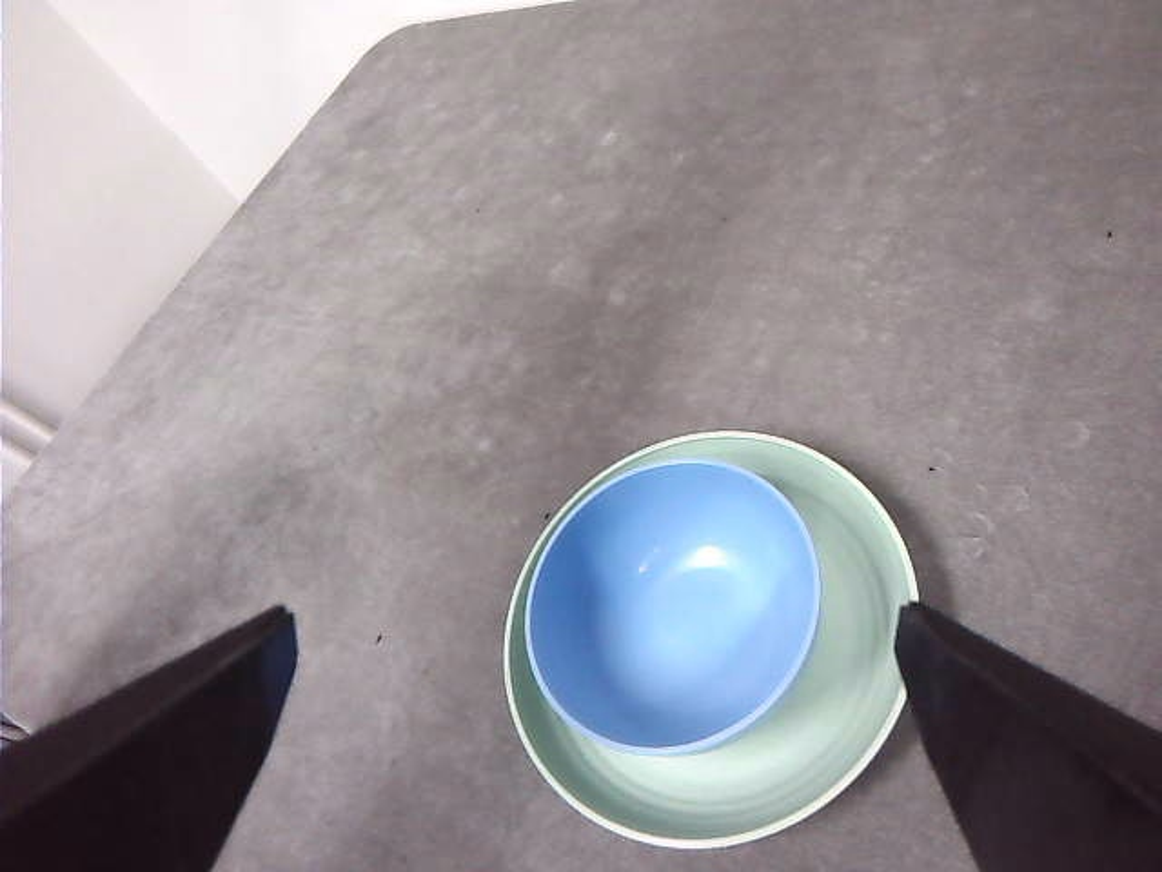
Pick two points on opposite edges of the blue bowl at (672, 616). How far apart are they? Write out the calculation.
Physical span ≈ 13.4 cm
Edge pixels: (672, 462), (672, 753)
Apparent span = 753 − 462 = 291 px
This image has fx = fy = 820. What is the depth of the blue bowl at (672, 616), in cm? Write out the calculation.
Depth = focal length × physical span / apparent span = 820 × 13.4 / 291 = 37.8 cm
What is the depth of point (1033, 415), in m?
0.404
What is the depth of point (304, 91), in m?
1.222
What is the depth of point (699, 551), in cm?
42.4
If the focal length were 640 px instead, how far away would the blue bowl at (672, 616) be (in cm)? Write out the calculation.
Depth = focal length × physical span / apparent span = 640 × 13.4 / 291 = 29.5 cm
